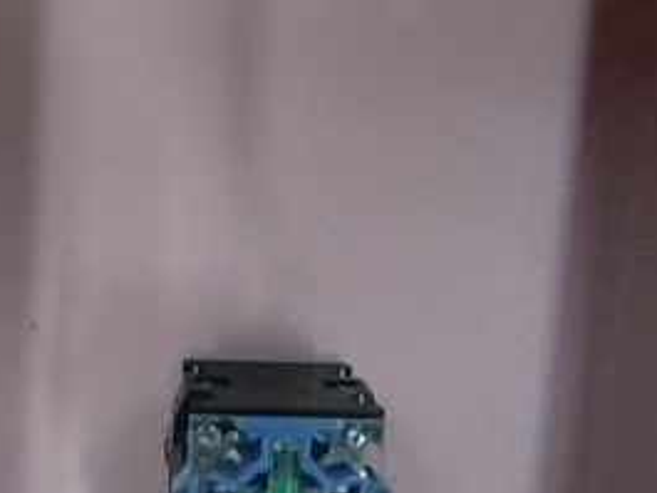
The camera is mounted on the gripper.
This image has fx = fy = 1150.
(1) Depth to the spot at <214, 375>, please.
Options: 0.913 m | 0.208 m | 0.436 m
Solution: 0.208 m
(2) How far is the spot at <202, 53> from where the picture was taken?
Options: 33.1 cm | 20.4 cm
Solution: 20.4 cm
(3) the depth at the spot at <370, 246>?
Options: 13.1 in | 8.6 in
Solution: 8.6 in
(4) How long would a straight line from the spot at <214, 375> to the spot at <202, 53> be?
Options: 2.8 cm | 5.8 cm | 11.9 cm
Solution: 5.8 cm
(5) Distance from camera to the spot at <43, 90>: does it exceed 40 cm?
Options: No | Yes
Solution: No
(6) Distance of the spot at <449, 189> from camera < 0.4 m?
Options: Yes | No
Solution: Yes
